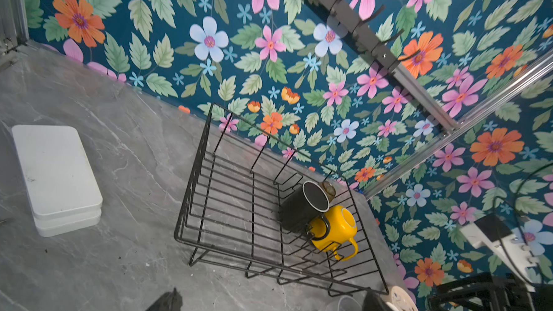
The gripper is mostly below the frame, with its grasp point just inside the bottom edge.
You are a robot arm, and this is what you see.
Guess how far the black mug at <305, 205> is from the lens. [inches]
=> 18.0 in
What is the lateral distance, with direction, from the gripper tips to the black mug at <305, 205> (inches)?
=> Right: 3.1 in
In the photo, does the yellow mug at <344, 227> appear to the left of the hand? Answer yes or no.
=> No
Is the gripper going to be short of the yellow mug at <344, 227> even after moving 22 in in the direction it points? Answer yes or no.
=> No
